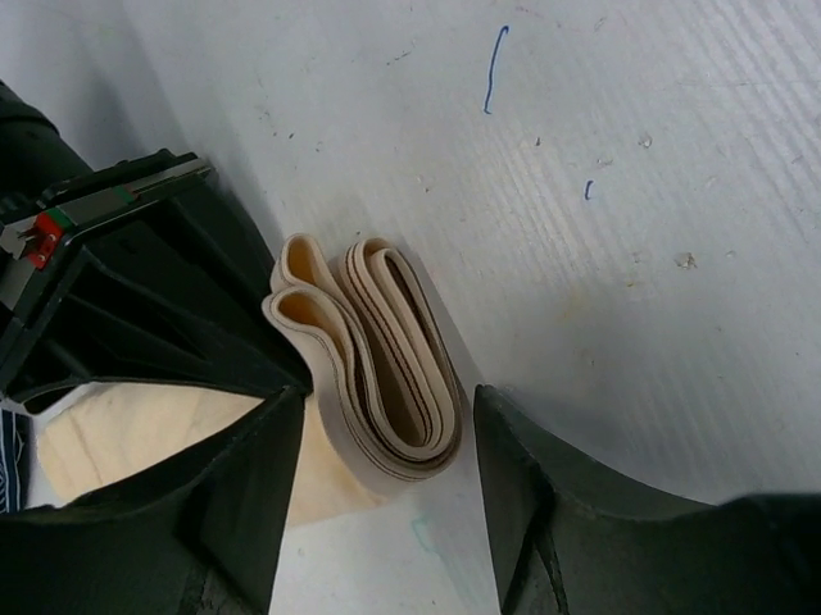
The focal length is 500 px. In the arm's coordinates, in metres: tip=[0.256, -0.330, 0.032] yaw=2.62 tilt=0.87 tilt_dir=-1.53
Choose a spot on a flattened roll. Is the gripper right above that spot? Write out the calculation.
Flattened roll: pixel (385, 365)
Spot straight below the gripper: (391, 394)
Gap right in the image ≈ -0.006 m
Gap up in the image ≈ 0.007 m
Image right, in the arm's axes = (cos(yaw), sin(yaw)) = (cos(2.62), sin(2.62)) = (-0.867, 0.498)
Image up, in the arm's axes = (-sin(yaw), cos(yaw)) = (-0.498, -0.867)
Move = gap right * image right + gap up * image up = -0.006 * (-0.867, 0.498) + 0.007 * (-0.498, -0.867) = (0.002, -0.009) m
Target = tip + move = (0.256, -0.330) + (0.002, -0.009) = (0.258, -0.339) m
Distance to move = sqrt(0.002^2 + (-0.009)^2) = 0.009 m
Lined up (within 0.02 m)? 0.009 < 0.02, so yes
